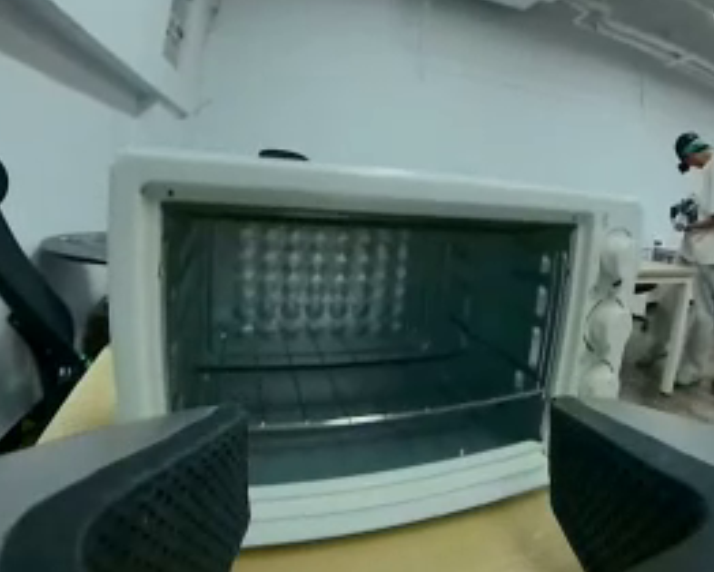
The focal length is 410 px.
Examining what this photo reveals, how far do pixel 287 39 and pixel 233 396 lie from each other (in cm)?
309.5

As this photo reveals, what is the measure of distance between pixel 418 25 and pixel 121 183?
344.0 centimetres

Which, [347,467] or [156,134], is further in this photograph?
[156,134]

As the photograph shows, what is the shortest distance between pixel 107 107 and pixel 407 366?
1946 mm

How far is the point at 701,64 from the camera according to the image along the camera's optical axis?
2.854m

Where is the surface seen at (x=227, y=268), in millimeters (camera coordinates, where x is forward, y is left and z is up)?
(481, 152, 18)

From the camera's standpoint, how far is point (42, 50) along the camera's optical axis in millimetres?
1086

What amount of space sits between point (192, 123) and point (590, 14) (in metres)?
3.462

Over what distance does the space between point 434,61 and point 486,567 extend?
3447 millimetres

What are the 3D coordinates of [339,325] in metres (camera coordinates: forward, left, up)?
(0.528, 0.023, -0.050)

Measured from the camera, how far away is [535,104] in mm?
3214

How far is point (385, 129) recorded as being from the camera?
3.075 m

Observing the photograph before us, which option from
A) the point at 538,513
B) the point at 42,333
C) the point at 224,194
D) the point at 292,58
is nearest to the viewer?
the point at 224,194

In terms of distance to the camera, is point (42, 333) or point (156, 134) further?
point (156, 134)

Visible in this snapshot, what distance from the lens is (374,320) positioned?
1.754 ft

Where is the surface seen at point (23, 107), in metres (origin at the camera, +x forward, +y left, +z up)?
(1.078, 1.110, 0.527)

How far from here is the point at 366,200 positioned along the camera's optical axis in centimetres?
25.3

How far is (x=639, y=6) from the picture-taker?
287.0 centimetres

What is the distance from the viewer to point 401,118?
3072mm

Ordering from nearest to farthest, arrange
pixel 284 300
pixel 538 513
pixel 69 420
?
pixel 538 513, pixel 69 420, pixel 284 300

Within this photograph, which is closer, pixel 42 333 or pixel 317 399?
pixel 317 399

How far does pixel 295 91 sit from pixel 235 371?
9.524 feet

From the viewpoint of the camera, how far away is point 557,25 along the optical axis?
306.1 centimetres
